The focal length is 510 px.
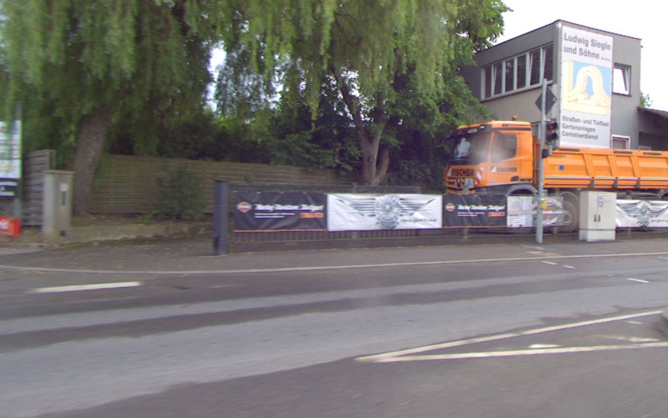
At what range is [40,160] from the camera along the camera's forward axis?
13.6 m

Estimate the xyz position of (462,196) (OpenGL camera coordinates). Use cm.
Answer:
(329, 29, -1277)

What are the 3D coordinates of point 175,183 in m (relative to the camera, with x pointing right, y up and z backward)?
(-4.82, 0.76, -16.32)

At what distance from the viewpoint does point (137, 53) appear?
511 inches

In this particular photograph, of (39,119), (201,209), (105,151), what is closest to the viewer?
(39,119)

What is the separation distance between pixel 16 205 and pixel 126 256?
4.98 meters

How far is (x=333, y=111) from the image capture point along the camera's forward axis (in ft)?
74.8

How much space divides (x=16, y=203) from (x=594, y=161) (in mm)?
16584

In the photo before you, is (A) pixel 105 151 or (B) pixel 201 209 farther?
(B) pixel 201 209

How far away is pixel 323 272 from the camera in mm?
8698

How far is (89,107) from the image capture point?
48.1 feet

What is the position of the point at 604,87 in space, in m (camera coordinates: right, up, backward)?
(12.05, 5.17, -21.45)

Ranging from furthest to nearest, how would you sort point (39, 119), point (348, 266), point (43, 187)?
point (39, 119), point (43, 187), point (348, 266)

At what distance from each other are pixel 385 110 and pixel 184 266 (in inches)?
603

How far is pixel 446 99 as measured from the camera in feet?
71.6

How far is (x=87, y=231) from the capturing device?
14034mm

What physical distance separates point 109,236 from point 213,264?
639cm

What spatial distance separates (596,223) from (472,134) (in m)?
4.33

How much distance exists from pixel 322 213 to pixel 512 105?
15.2 metres

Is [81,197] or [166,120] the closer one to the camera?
[81,197]

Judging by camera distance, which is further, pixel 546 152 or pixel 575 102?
pixel 575 102

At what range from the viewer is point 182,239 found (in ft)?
45.8

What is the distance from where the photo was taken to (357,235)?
47.2 ft
